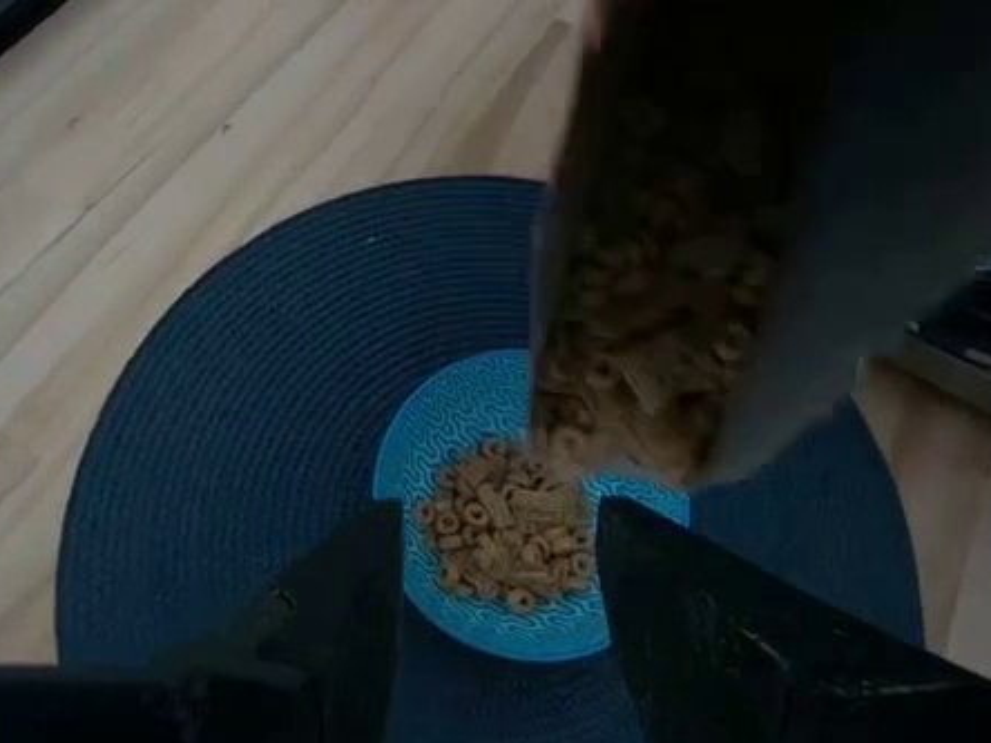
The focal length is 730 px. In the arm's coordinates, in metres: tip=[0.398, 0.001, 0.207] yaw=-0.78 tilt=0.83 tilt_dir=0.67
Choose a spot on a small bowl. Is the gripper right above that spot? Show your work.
Small bowl: at (512, 536)
Spot straight below the gripper: (407, 688)
Error right in the picture ≈ 0.035 m
Error up in the picture ≈ 0.049 m
Picture right, in the arm's axes = (cos(yaw), sin(yaw)) = (cos(-0.78), sin(-0.78)) = (0.711, -0.703)
Picture up, in the arm's axes = (-sin(yaw), cos(yaw)) = (0.703, 0.711)
Move = error right · picture right + error up · picture up = 0.035 · (0.711, -0.703) + 0.049 · (0.703, 0.711) = (0.059, 0.010) m
Target = tip + move = (0.398, 0.001) + (0.059, 0.010) = (0.457, 0.011) m
Length of the move = √(0.059² + 0.010²) = 0.060 m
Lined up (within 0.02 m)? 0.060 ≥ 0.02, so no
